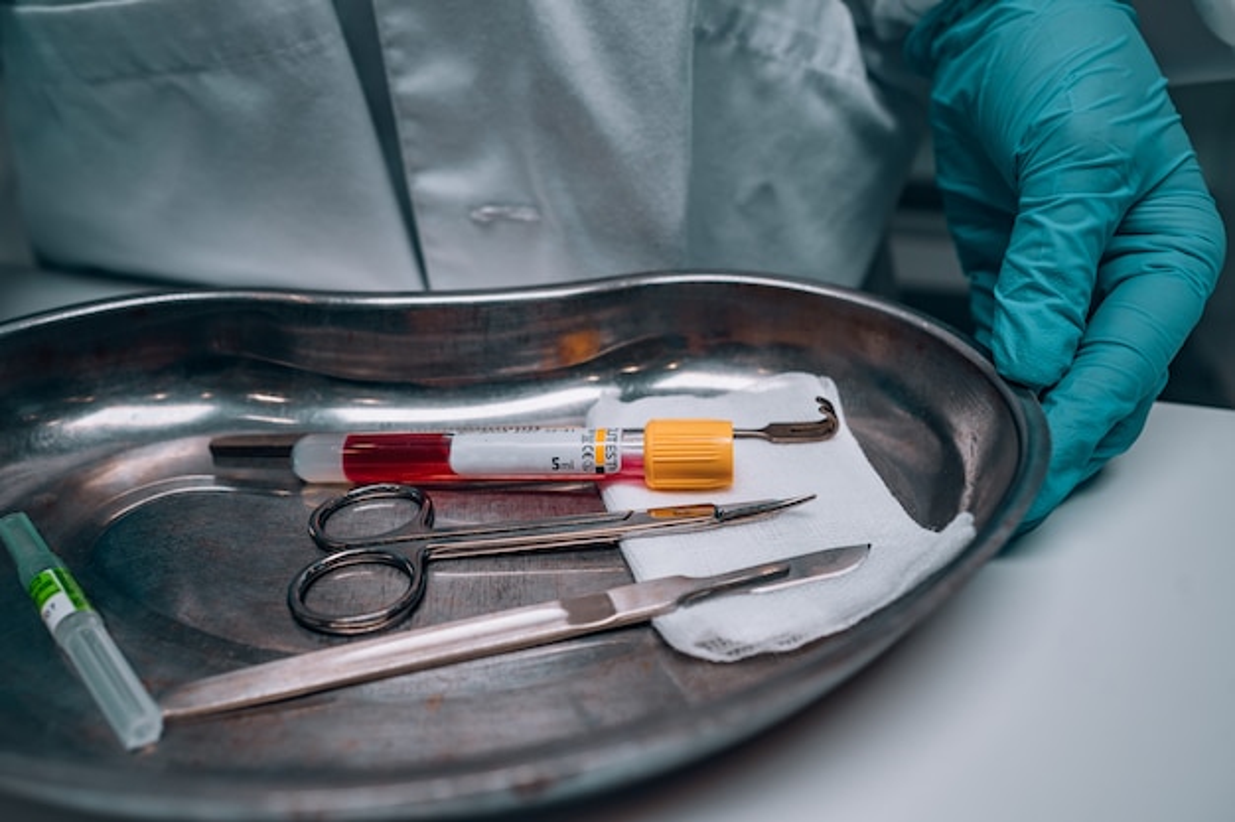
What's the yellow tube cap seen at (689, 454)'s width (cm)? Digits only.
1.6
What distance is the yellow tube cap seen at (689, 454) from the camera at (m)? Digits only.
0.336
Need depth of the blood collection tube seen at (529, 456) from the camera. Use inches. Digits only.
13.6
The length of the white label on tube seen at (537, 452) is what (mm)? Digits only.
39
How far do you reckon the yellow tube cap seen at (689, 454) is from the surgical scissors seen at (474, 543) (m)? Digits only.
0.052
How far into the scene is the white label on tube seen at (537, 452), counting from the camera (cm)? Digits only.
34.4
